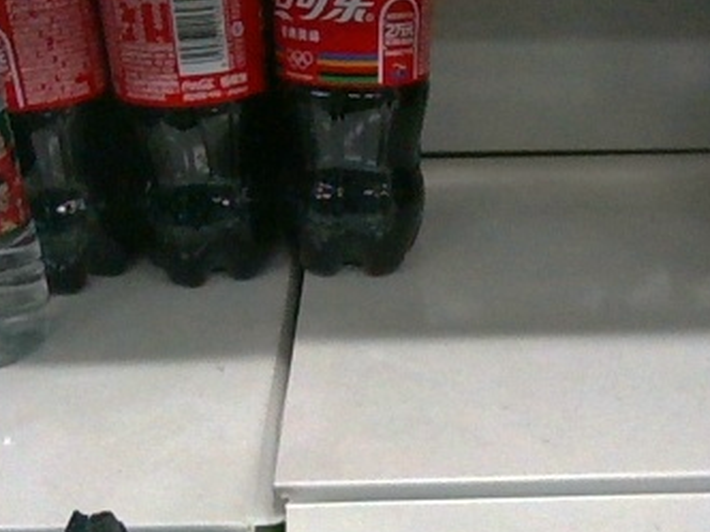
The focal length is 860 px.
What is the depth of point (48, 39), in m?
0.398
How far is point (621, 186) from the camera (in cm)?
57.0
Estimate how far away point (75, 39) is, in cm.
40.6
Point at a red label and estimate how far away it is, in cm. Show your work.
Position in the image: (351, 16)
Edges: (273, 19), (429, 22)
Size in the image = √((429 − 273)² + (22 − 19)²) = 156 px
Real size ≈ 7.5 cm
Distance = focal length × real size / size in the image = 860 × 7.5 / 156 = 41.3 cm
